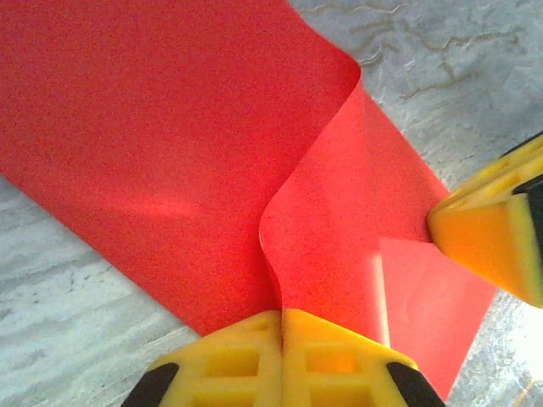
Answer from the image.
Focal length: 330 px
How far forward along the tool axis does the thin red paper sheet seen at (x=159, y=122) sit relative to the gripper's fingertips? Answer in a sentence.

Along the gripper's pointing direction, the thin red paper sheet seen at (x=159, y=122) lies ahead of the fingertips by 2.2 cm.

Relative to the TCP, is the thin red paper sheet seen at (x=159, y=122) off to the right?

no

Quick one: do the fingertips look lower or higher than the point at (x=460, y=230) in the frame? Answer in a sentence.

The fingertips are lower in the frame.

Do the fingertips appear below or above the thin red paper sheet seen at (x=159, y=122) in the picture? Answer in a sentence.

In the picture, the fingertips are below the thin red paper sheet seen at (x=159, y=122).

